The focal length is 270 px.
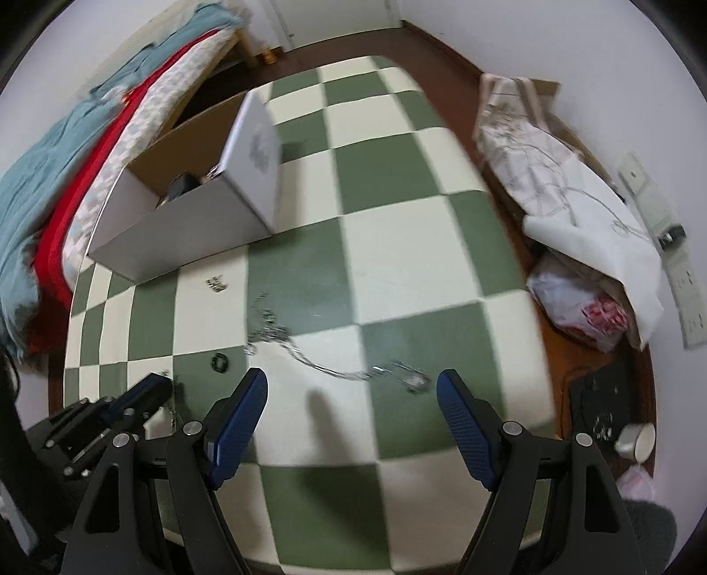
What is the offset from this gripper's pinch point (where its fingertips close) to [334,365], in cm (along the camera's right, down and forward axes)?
(-1.1, 0.1, 2.5)

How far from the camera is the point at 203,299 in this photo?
0.624 feet

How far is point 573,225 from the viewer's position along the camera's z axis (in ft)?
1.23

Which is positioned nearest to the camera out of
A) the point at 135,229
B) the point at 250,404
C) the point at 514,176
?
the point at 250,404

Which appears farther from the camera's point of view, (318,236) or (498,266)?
(318,236)

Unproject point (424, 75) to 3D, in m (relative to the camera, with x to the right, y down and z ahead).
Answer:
(0.347, -1.079, 0.943)

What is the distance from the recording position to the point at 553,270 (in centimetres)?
46.7

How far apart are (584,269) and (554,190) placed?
0.565 feet

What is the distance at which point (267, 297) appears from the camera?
7.02 inches

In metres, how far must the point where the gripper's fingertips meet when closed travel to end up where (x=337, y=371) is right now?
0.03

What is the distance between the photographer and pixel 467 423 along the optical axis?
76 mm

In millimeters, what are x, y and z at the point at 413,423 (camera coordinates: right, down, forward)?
(33, 67, 135)

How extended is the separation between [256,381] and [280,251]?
0.11m

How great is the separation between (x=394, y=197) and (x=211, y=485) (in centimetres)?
19.1

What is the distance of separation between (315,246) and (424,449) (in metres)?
0.14

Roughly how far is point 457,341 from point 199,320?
180 millimetres

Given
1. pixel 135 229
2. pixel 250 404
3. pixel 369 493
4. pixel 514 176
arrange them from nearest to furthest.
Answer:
pixel 250 404
pixel 369 493
pixel 135 229
pixel 514 176

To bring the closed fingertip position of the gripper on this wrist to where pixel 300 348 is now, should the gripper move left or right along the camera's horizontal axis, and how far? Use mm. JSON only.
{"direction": "left", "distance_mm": 33}

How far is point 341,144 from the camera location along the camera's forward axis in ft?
0.70

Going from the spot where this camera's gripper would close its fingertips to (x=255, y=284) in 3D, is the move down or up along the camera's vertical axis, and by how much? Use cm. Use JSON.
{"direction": "up", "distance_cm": 4.8}

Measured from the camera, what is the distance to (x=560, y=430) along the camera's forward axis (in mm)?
429

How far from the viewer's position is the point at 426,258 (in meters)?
0.16

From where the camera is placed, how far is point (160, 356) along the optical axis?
7.24 inches

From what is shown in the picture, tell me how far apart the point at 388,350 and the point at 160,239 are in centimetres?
18.4

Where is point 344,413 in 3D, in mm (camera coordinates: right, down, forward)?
(-4, 64, 144)
